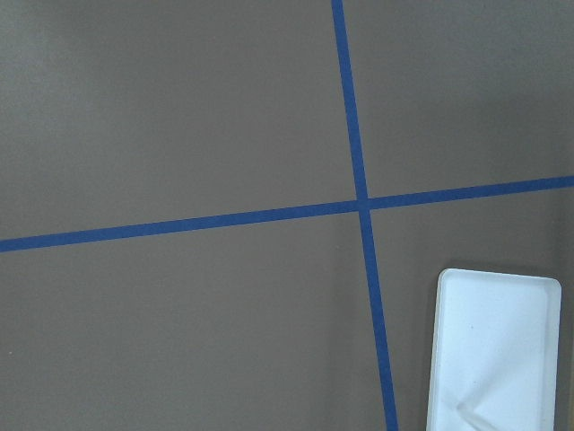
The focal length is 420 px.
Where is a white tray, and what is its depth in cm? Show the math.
Location: (493, 350)
Endpoints: (432, 349), (558, 357)
Size in the image = sqrt((558 - 432)**2 + (357 - 349)**2) = 126 px
Physical size ~ 11.3 cm
Distance = focal length * physical size / size in the image = 420 * 11.3 / 126 = 37.7 cm
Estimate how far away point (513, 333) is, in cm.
36.2
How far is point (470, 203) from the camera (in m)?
0.371
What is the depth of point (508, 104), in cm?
38.0
